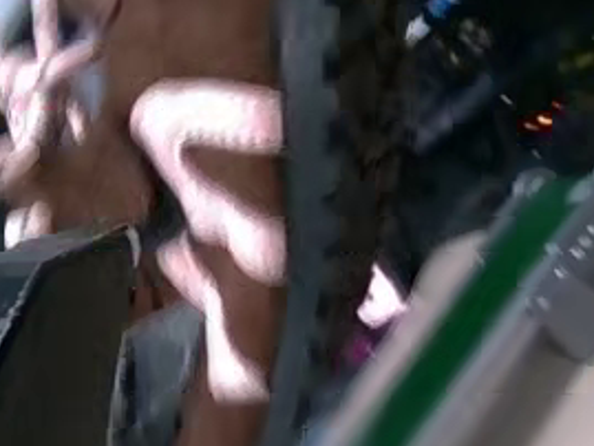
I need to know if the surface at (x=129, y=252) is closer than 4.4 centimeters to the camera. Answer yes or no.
No.
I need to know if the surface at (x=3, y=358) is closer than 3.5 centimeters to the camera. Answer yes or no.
No.
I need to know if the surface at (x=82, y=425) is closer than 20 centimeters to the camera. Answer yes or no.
Yes.
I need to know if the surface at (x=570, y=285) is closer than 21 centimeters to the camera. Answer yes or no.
No.
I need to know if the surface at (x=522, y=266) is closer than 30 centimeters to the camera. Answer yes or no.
No.
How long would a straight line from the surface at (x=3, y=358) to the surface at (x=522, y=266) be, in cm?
48.2 centimeters.
